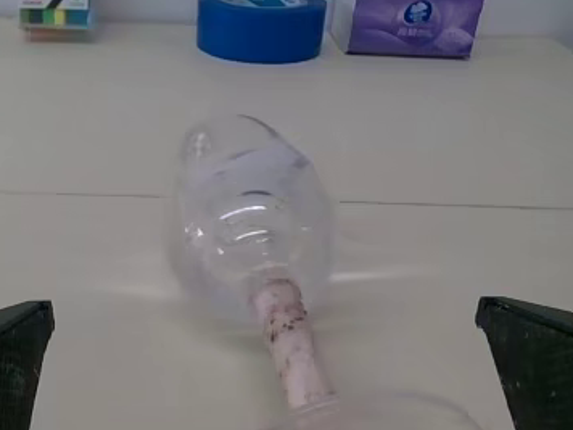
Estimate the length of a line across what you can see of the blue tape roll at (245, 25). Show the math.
Physical span ≈ 11.5 cm
Opposite edges: (198, 25), (324, 25)
Span in pixels = 324 − 198 = 126 px
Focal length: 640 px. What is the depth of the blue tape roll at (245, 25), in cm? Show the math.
Distance = focal length × physical span / span in pixels = 640 × 11.5 / 126 = 58.4 cm
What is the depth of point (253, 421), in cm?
20.6
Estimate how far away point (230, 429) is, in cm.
20.4
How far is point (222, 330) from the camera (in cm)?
24.6
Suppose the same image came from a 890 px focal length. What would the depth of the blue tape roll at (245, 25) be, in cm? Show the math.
Distance = focal length × physical span / span in pixels = 890 × 11.5 / 126 = 81.2 cm
